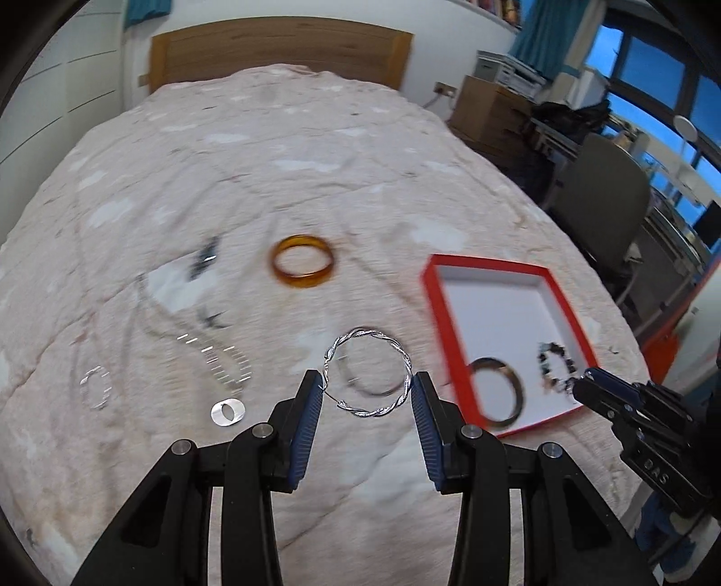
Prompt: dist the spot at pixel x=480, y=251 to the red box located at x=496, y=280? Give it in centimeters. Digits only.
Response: 6.5

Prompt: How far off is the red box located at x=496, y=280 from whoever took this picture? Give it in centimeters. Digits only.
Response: 35.5

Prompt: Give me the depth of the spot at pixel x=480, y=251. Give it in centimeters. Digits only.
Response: 39.9

